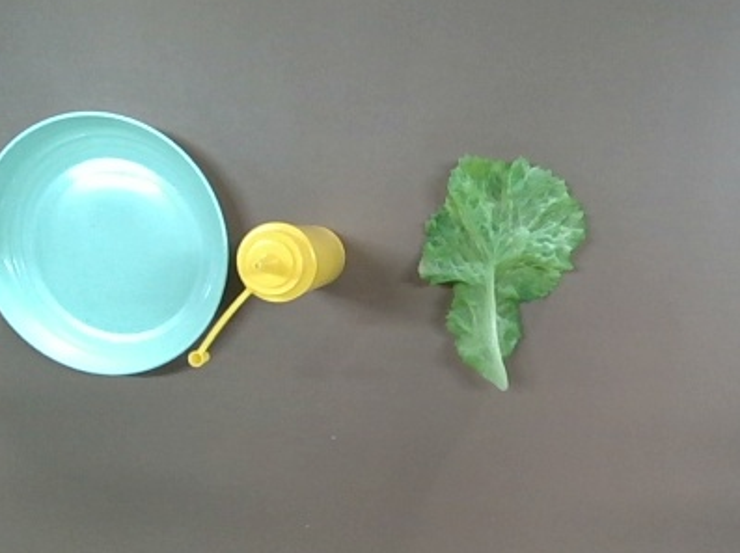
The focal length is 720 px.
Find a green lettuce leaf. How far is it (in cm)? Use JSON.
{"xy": [506, 233], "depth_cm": 54.4}
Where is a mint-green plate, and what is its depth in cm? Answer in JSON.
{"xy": [99, 228], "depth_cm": 56.8}
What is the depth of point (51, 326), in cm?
57.6
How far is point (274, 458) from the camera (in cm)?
60.7
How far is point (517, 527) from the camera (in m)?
0.61
